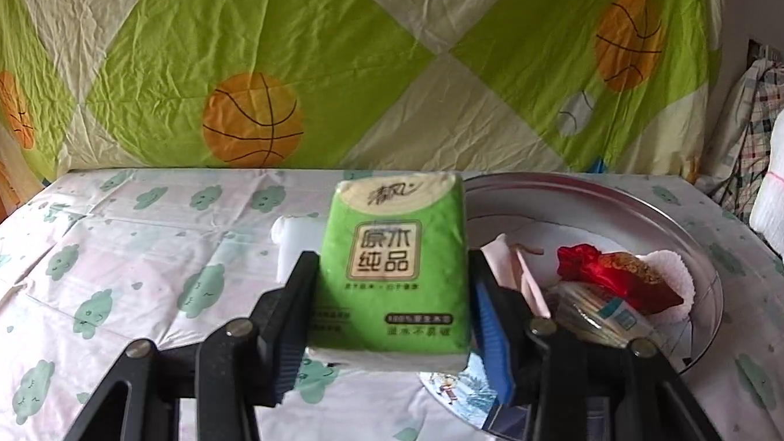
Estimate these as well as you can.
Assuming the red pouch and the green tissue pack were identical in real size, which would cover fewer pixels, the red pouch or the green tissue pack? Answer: the red pouch
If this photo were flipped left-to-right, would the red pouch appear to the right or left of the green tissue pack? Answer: left
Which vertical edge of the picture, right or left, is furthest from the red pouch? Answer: left
